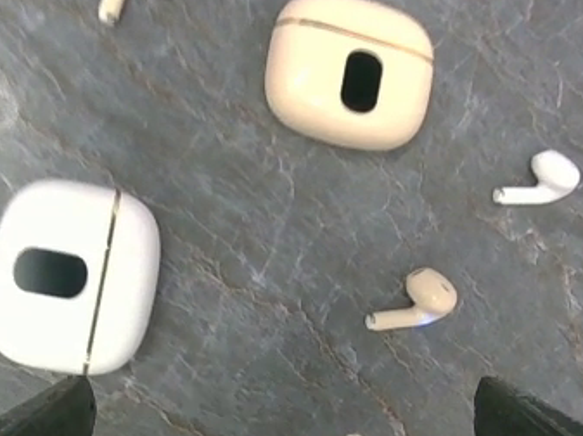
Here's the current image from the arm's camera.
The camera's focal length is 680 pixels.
gap fingertips the white earbud at (557, 173): 5.9 in
the beige case at (350, 57) lateral position vs fingertips: right by 0.8 in
the beige case at (350, 57) ahead of fingertips along the tool axis: 4.2 in
